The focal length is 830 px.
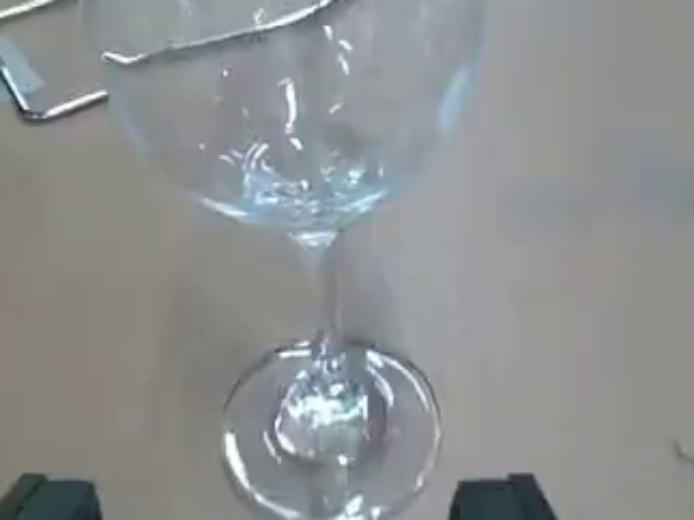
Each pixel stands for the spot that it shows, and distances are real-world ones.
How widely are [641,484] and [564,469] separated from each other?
0.022 metres

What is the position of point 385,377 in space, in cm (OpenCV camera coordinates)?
(1.3, 3.9, 27.6)

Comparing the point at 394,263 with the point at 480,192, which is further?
the point at 480,192

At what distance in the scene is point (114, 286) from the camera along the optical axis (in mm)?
313

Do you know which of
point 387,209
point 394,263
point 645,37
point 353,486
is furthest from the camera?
point 645,37

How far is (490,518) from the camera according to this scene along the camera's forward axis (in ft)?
0.442

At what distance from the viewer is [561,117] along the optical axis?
0.375 metres

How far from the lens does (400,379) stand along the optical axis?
27.6cm

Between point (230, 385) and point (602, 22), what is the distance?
0.932 ft

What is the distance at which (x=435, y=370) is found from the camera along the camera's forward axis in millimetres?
278

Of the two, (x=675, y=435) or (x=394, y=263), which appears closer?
(x=675, y=435)

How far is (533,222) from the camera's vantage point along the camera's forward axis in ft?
1.072

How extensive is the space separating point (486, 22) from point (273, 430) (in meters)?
0.268

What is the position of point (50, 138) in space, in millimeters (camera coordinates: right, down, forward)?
(-139, -57, 386)

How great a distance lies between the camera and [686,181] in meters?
0.339

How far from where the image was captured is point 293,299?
11.97 inches

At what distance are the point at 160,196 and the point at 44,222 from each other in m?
0.049
